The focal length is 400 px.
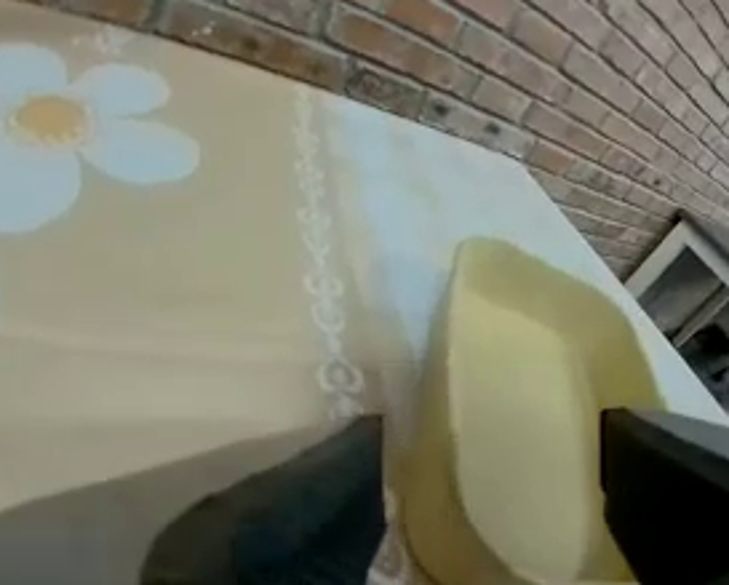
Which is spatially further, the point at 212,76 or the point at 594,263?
the point at 594,263

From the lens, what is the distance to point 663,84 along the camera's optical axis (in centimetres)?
60.2

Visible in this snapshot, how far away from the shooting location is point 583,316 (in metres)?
0.19

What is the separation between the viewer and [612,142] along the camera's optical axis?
0.70 m

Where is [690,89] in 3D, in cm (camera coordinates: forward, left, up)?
(61.9, -70.1, 44.4)

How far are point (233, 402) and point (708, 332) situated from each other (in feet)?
10.23

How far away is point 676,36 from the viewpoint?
51.5 centimetres

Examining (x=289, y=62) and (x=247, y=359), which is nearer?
(x=247, y=359)

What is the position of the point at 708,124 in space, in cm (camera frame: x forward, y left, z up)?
(71.1, -85.5, 41.6)

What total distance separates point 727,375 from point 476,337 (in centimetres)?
286.0

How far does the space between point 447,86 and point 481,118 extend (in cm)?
9.3

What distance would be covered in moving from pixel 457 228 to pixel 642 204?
915mm

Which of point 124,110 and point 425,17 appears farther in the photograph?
point 425,17

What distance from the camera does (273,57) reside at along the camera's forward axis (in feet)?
1.59

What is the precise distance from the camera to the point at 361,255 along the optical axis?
0.769 feet

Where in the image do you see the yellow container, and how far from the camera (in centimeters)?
[532, 394], 17.0 centimeters

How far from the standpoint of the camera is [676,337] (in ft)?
6.42

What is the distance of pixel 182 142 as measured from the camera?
9.48 inches
